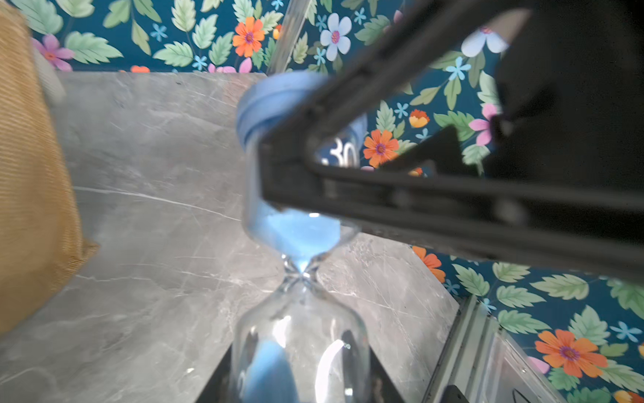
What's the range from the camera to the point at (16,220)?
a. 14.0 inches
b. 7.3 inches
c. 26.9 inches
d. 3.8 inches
b
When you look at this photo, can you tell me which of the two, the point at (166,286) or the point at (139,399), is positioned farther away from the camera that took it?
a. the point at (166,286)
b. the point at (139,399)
a
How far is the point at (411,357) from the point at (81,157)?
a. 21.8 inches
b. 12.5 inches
a
